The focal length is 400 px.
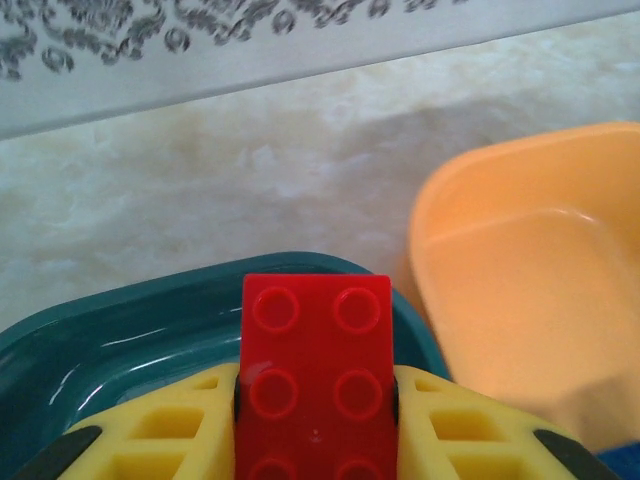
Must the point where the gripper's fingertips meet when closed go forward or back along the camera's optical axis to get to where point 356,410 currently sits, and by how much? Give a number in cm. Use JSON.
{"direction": "back", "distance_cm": 2.0}

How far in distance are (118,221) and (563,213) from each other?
25.4cm

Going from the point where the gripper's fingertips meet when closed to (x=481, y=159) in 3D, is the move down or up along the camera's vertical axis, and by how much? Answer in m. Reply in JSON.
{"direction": "up", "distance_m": 0.070}

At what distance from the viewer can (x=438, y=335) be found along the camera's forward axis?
0.137 meters

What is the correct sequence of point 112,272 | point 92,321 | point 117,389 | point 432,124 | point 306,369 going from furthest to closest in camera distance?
point 432,124, point 112,272, point 117,389, point 92,321, point 306,369

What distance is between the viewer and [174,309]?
152 mm

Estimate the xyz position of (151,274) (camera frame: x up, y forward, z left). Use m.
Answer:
(-0.016, 0.203, 0.084)

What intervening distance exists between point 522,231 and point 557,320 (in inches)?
2.04

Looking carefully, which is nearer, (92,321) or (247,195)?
(92,321)

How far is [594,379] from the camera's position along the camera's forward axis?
198mm

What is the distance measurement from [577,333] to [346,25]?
0.719 feet

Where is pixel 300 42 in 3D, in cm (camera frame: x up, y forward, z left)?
(12.2, 23.8, 0.8)

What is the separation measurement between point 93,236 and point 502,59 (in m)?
0.297

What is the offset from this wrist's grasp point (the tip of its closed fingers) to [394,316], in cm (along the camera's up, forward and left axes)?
(0.8, 4.8, -2.8)

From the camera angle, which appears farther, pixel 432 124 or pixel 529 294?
pixel 432 124

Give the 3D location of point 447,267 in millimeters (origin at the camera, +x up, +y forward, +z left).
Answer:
(-13, 213, -73)

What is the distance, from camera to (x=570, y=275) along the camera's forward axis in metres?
0.218

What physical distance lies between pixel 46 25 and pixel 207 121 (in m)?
0.089

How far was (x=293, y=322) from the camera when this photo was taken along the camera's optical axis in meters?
0.077

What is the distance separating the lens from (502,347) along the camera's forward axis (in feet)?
0.656

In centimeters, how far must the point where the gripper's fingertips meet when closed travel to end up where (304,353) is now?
2.2

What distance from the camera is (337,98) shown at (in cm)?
25.8

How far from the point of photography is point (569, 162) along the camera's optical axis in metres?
0.194

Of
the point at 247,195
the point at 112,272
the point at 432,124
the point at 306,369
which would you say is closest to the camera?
the point at 306,369

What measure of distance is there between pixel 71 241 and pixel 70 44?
99 mm

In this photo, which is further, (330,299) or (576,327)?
(576,327)

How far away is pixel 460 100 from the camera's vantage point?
26.6 centimetres
